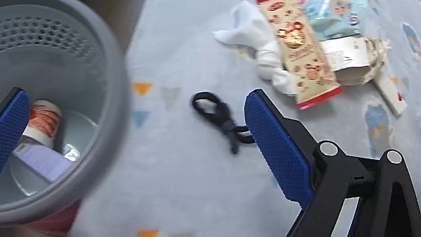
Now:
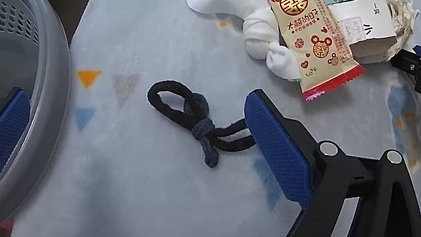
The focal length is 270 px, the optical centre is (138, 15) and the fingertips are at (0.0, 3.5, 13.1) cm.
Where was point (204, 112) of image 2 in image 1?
[228, 114]
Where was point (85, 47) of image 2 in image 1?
[138, 64]
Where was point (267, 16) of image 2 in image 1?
[274, 49]
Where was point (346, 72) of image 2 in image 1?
[330, 91]
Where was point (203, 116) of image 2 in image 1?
[228, 118]
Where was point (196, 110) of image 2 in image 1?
[223, 113]
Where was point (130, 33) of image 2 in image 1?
[172, 55]
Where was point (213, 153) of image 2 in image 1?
[235, 143]
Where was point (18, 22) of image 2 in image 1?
[67, 39]
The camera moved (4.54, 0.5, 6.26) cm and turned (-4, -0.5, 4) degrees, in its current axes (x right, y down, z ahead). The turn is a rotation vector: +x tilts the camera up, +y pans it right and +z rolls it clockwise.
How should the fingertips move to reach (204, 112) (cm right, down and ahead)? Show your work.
Same point in image 1: (228, 114)
Lens distortion: too large to triangulate
Depth by eye ≈ 15.9 cm
Right of the camera ≈ 4.1 cm
Down from the camera ≈ 6.1 cm
From the fingertips = (right, down, depth) - fingertips = (4.1, 6.1, 15.9) - (0.0, 3.5, 13.1) = (4.1, 2.6, 2.8) cm
Would closing now pinch that exact spot? no
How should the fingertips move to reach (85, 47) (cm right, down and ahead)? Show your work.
Same point in image 1: (138, 64)
Lens distortion: small
Corrected for the turn = (138, 64) rotated by (4, 0.5, -4) degrees = (143, 45)
Disparity in x = 143 - 85 = 58 px
Pixels from centre = 143 - 138 = 5 px
Depth = (focal length · move right - pixels from centre · move ahead) / disparity = (270 · 4.54 - 5 · 6.26) / 58 = (1225.8 - 31.3) / 58 = 1194.5 / 58 = 20.6 cm
Right of the camera = (x - centre x) · depth / focal length = (85 - 138) · 20.6 / 270 = -4.0 cm
Down from the camera = (y - centre y) · depth / focal length = (47 - 15) · 20.6 / 270 = 2.4 cm
From the fingertips = (right, down, depth) - fingertips = (-4.0, 2.4, 20.6) - (0.0, 3.5, 13.1) = (-4.0, -1.1, 7.5) cm
Would closing now pinch that exact spot? no
